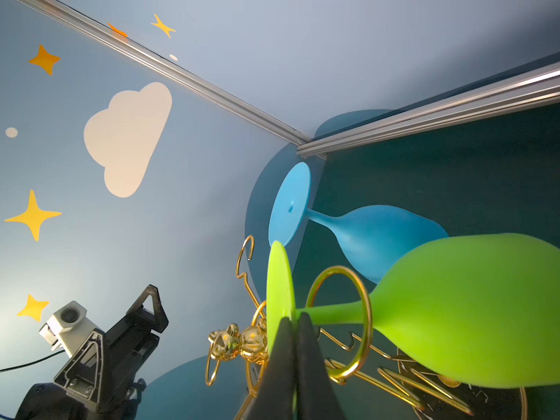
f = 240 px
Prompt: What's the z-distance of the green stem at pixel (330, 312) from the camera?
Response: From the lens, the green stem at pixel (330, 312) is about 114 mm away.

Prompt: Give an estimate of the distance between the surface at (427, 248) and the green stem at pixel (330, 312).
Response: Taking depth into account, the surface at (427, 248) and the green stem at pixel (330, 312) are 67 mm apart.

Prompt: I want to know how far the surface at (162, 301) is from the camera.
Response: The surface at (162, 301) lies at roughly 727 mm from the camera.

